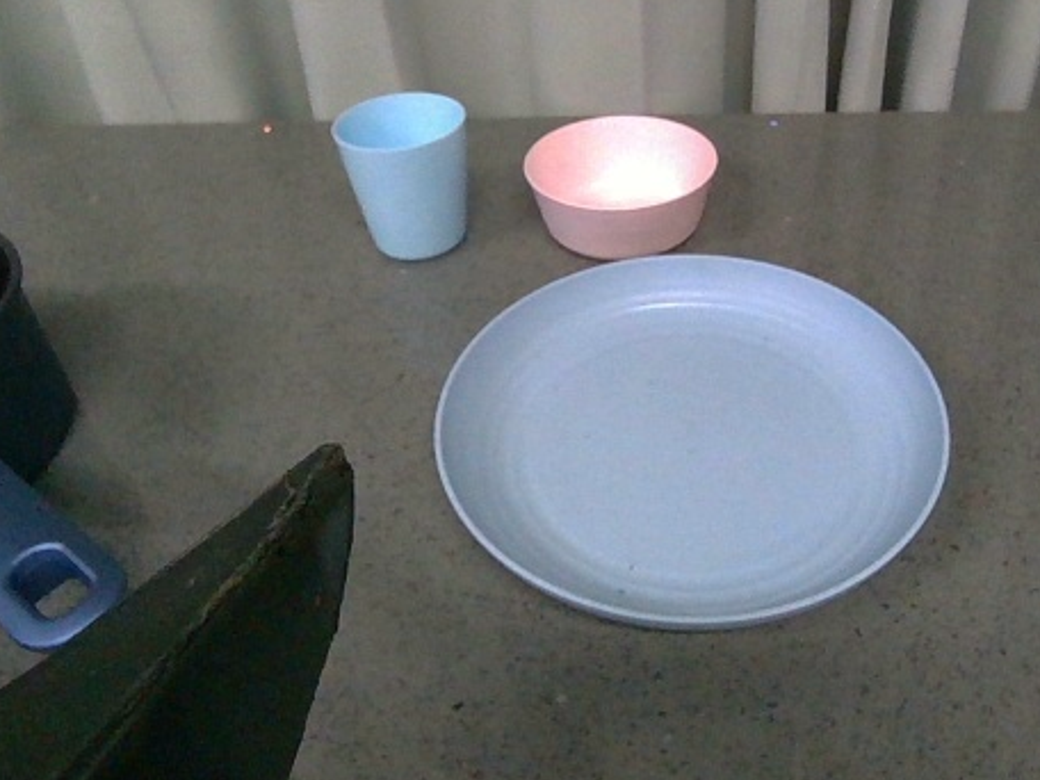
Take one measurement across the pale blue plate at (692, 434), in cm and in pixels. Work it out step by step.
Actual size ~ 21.9 cm
Opposite edges: (434, 441), (952, 441)
Apparent size = 952 - 434 = 518 px
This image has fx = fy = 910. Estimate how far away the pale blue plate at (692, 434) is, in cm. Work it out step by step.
Distance from the camera = focal length * actual size / apparent size = 910 * 21.9 / 518 = 38.5 cm
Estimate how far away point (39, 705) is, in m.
0.063
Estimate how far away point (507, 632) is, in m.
0.343
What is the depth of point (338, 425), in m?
0.437
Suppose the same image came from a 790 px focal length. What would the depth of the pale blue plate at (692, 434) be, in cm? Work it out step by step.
Distance from the camera = focal length * actual size / apparent size = 790 * 21.9 / 518 = 33.4 cm
